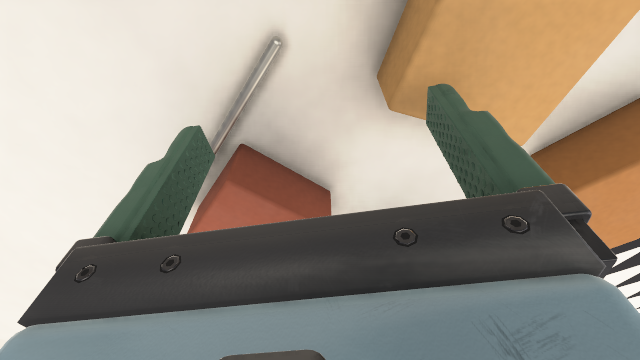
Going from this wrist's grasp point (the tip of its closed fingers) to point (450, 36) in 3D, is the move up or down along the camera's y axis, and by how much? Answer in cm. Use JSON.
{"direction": "up", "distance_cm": 4.0}

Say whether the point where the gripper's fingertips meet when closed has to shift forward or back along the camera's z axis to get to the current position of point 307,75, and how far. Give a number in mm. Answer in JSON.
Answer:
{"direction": "forward", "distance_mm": 54}

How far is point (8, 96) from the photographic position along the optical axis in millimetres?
214

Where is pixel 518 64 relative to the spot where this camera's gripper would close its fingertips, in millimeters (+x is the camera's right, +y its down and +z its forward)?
(103, -30, 0)

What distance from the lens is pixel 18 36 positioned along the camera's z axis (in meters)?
0.19

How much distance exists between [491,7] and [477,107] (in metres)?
0.05

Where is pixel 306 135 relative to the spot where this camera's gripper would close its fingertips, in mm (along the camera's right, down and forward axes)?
(-7, -7, 85)

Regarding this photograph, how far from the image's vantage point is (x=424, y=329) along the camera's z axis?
0.149 feet

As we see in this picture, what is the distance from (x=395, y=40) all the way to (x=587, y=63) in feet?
0.32

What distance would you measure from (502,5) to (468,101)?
46mm

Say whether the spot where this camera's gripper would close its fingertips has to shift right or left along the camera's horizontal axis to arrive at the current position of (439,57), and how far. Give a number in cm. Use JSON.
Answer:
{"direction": "right", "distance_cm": 6.3}

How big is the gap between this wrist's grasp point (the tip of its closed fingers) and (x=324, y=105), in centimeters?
7.4

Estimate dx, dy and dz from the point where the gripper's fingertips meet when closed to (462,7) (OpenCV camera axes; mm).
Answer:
(67, -49, -16)

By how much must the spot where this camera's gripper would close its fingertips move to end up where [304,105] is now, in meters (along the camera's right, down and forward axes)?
(-0.008, -0.026, 0.068)

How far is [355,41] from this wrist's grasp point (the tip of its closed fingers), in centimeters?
7.7

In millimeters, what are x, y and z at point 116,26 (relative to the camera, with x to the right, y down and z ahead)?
(-125, -94, 185)

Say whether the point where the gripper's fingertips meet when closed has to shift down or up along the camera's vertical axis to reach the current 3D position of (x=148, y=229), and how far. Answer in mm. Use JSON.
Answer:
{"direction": "down", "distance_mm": 45}

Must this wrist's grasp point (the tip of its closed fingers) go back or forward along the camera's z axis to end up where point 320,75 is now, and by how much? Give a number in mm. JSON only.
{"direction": "forward", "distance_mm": 54}

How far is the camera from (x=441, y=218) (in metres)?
0.06

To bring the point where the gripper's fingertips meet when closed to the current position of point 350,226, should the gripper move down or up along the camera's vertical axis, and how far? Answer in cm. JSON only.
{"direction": "down", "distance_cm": 3.8}
